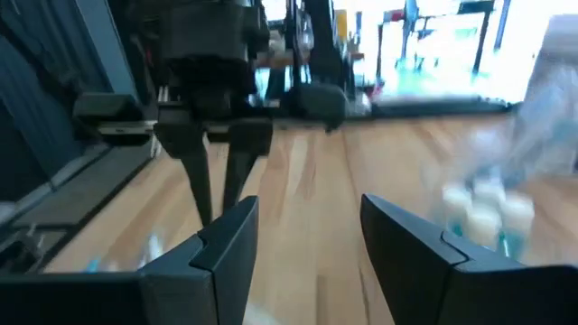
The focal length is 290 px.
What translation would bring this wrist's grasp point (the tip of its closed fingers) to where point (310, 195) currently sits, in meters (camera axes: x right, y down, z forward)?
(0.023, 0.031, 0.315)

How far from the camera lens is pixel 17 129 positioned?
6.806 feet

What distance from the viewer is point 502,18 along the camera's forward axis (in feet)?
11.294

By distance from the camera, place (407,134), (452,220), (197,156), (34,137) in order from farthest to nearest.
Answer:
(34,137) > (407,134) > (452,220) > (197,156)

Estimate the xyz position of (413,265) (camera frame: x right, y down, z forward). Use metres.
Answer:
(0.031, 0.026, 0.072)

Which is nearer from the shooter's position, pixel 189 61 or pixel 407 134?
pixel 189 61

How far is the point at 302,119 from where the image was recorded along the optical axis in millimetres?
207

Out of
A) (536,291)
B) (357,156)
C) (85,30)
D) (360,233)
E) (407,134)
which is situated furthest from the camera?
(85,30)

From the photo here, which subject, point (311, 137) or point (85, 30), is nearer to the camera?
point (311, 137)

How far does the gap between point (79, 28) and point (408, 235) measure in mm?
3454

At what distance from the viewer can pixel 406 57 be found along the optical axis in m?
3.720

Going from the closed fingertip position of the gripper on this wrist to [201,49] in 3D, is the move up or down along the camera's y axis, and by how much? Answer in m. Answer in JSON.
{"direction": "up", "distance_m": 0.079}

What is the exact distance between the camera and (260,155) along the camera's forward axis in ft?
0.704

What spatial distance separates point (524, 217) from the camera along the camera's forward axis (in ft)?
0.698

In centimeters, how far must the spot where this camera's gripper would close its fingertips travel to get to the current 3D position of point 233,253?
4.5

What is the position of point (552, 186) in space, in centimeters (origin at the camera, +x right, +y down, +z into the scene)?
(35.1, 3.4, 38.6)

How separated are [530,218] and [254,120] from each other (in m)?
0.213

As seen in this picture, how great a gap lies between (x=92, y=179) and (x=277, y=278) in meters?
2.530

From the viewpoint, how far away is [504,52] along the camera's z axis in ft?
11.837

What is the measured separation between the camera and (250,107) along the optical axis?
0.691 ft

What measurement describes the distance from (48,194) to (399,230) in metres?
2.771

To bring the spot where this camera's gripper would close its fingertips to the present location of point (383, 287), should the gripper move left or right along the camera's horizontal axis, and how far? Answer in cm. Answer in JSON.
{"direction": "right", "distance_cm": 1.9}

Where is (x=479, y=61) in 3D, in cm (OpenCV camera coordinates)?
(244.1, -125.9, 370.2)

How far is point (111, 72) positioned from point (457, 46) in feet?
13.221

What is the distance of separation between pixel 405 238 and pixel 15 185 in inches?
109.07

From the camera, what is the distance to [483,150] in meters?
0.489

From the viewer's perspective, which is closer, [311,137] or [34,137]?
[311,137]
